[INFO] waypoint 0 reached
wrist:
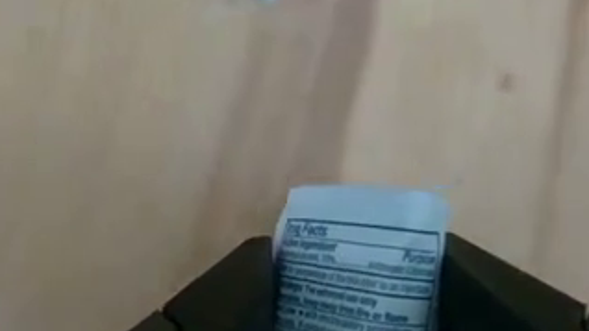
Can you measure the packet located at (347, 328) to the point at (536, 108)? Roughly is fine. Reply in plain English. My estimate is 69 millimeters.
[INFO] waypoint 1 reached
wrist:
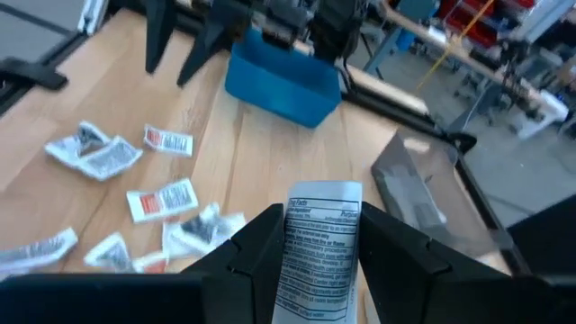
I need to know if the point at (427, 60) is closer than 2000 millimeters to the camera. no
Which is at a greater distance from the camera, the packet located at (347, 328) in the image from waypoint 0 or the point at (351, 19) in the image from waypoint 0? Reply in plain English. The point at (351, 19) in the image from waypoint 0 is the more distant one.
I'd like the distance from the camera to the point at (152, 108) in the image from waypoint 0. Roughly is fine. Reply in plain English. 119 millimeters from the camera.
